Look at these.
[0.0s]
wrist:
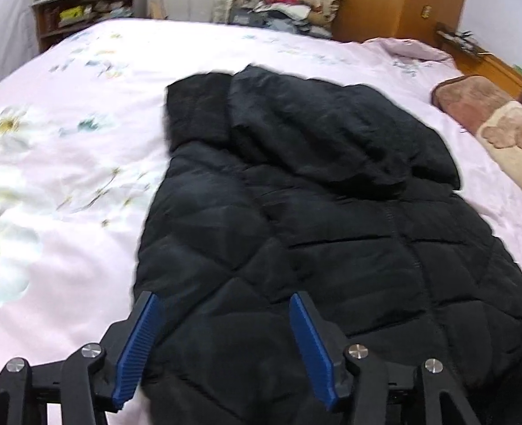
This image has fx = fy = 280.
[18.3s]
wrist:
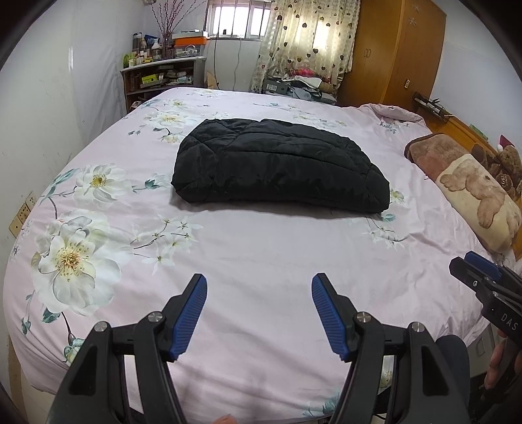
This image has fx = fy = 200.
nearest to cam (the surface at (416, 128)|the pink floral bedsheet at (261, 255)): the pink floral bedsheet at (261, 255)
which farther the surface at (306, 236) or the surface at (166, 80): the surface at (166, 80)
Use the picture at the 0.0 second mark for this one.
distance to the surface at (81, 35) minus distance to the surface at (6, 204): 16.9 in
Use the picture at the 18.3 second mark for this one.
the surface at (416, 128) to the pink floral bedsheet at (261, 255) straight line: 55.1 in
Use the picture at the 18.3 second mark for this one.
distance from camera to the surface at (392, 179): 23.1 in
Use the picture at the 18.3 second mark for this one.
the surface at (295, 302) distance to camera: 10.6 in
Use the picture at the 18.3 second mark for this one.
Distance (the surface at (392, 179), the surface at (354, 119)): 26.4 in
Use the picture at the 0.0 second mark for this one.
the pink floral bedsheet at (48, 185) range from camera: 9.0 in
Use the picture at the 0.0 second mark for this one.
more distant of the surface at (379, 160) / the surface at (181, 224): the surface at (379, 160)
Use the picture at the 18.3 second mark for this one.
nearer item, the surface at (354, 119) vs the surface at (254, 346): the surface at (254, 346)
